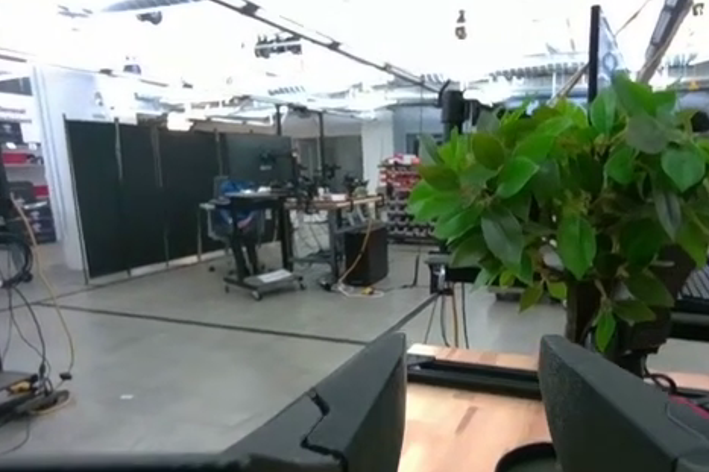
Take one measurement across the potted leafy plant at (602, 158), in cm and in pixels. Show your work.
Real size: about 17.7 cm
Opposite edges: (496, 283), (661, 91)
Size in pixels = sqrt((661 - 496)^2 + (283 - 91)^2) = 253 px
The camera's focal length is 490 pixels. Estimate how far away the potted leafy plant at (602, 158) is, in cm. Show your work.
Depth = focal length * real size / size in pixels = 490 * 17.7 / 253 = 34.3 cm
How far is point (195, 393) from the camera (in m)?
2.863
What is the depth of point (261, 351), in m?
3.465
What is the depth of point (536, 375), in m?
0.934
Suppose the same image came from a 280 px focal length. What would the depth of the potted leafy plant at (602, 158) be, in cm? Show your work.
Depth = focal length * real size / size in pixels = 280 * 17.7 / 253 = 19.6 cm
